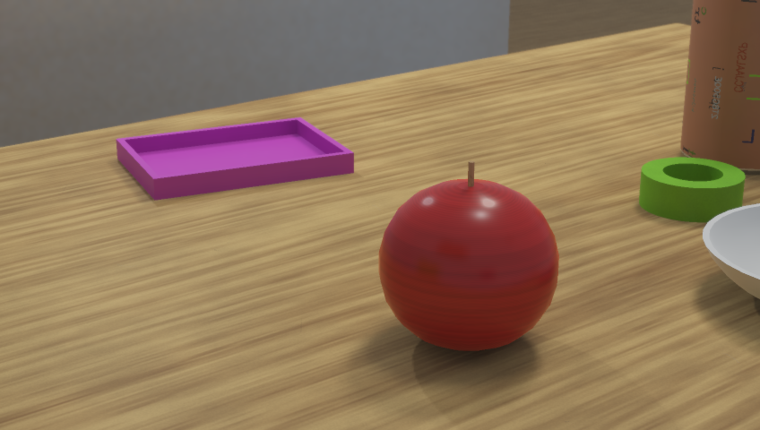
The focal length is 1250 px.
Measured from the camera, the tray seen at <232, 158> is 30 in away.
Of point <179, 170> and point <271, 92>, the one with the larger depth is point <271, 92>.
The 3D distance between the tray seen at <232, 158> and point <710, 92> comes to 11 in.
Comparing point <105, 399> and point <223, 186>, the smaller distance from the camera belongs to point <105, 399>.
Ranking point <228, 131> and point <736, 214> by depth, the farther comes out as point <228, 131>.
